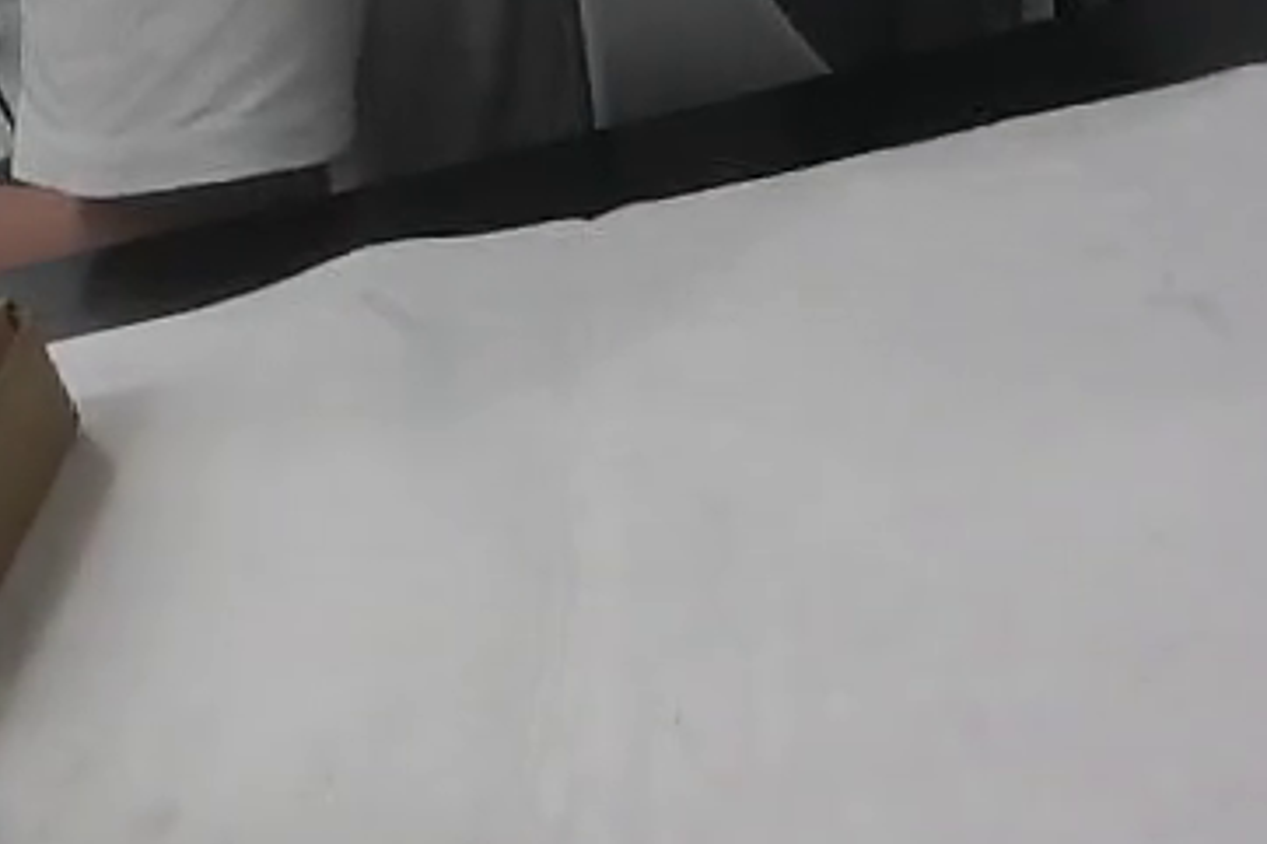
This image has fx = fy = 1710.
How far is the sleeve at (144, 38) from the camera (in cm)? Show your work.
Real span ≈ 11.4 cm
Endpoints: (26, 38), (358, 38)
Apparent span = 358 − 26 = 332 px
Distance from the camera = focal length × real span ÷ apparent span = 1710 × 11.4 ÷ 332 = 58.7 cm
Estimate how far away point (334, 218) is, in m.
0.56
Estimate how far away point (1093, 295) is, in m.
0.41
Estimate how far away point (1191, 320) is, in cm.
38.8
